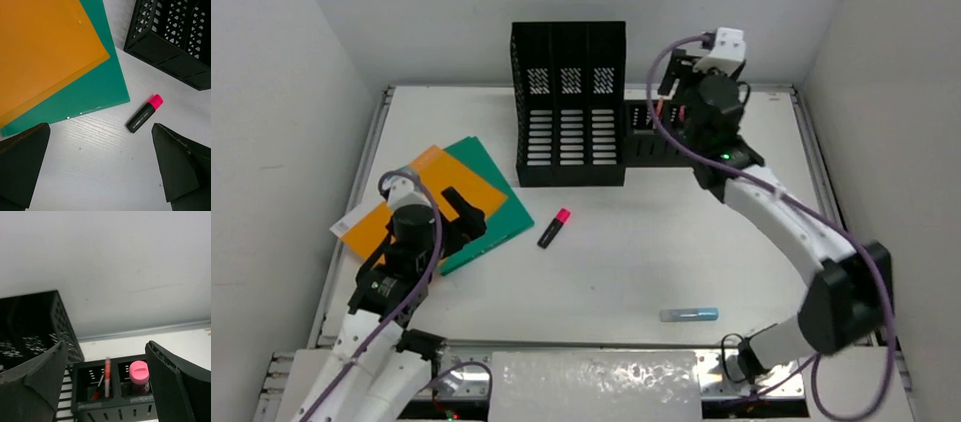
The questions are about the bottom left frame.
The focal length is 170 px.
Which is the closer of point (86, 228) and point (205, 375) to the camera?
point (205, 375)

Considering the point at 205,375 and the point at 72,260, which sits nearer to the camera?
the point at 205,375

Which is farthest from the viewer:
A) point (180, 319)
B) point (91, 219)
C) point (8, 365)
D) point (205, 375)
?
point (180, 319)

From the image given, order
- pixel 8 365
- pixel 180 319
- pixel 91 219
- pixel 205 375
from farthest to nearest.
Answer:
pixel 180 319 > pixel 8 365 > pixel 91 219 > pixel 205 375

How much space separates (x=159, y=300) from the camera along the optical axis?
56.6 centimetres

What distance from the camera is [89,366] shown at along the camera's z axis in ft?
1.28

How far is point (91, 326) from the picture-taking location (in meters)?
0.63

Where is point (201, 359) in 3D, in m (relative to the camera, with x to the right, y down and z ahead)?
(0.282, 0.128, 0.501)

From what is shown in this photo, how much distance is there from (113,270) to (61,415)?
0.41 meters

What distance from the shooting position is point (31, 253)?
0.44 metres

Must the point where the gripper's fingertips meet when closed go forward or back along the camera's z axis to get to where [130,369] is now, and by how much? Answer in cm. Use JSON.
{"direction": "forward", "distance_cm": 20.4}

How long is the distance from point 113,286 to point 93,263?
9.5 centimetres

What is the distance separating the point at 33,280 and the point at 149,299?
0.36 m

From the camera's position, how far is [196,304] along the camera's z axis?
1.918 feet

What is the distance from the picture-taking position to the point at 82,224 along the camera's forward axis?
0.40 meters

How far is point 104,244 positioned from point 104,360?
284mm

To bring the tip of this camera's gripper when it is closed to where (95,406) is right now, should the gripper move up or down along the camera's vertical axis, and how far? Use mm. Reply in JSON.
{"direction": "down", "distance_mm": 148}

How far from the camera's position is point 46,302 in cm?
37.9

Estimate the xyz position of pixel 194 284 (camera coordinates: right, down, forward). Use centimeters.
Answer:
(27.7, -10.0, 53.0)

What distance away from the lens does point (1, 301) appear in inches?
14.41

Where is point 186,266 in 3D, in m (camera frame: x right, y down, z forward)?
(0.232, -0.143, 0.489)

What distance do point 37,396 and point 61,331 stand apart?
0.28 metres

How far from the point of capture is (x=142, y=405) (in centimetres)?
33.3

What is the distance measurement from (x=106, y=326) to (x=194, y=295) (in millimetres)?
317

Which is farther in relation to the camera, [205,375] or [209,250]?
[209,250]

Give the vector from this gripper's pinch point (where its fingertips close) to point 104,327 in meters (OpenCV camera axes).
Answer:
(-0.003, 0.017, 0.491)

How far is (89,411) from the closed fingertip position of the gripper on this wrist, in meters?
0.24
